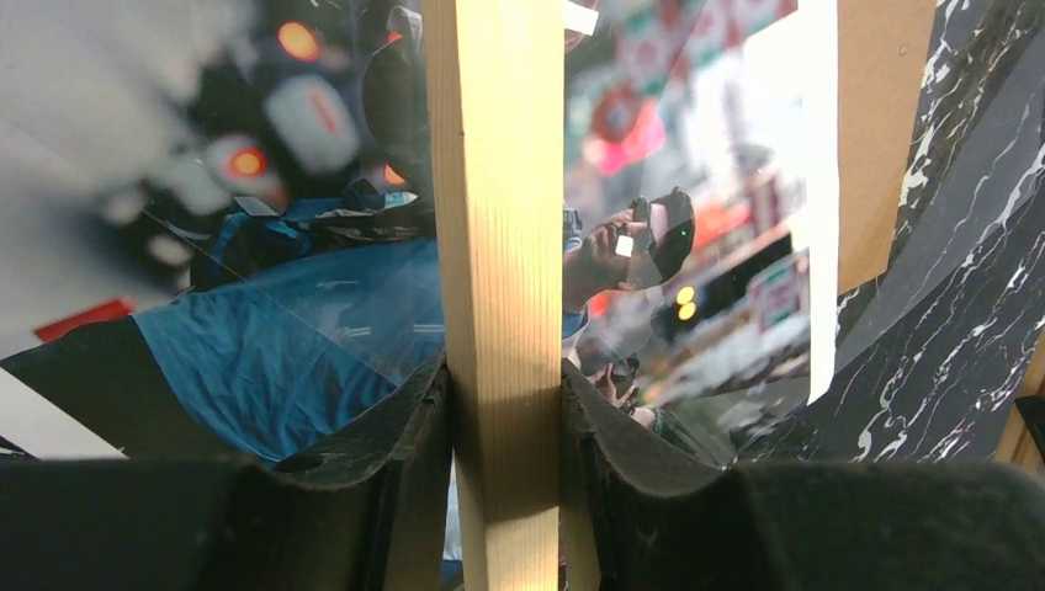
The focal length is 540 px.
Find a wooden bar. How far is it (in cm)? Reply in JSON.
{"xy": [491, 37], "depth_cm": 9.7}
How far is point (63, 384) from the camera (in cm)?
15.1
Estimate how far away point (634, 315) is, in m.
0.221
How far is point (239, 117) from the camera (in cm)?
13.6
